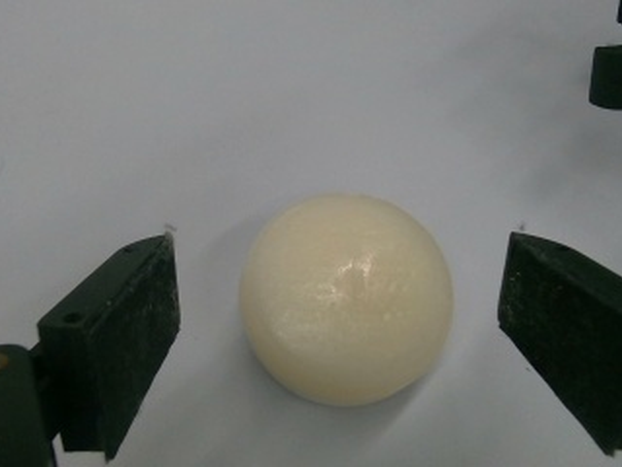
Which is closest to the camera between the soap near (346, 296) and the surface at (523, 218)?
soap near (346, 296)
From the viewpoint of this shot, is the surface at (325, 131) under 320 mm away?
yes
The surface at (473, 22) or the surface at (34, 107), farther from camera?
surface at (473, 22)
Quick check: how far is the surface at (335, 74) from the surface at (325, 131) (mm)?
43
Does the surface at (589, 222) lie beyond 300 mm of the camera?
no
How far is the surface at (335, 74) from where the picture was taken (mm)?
224
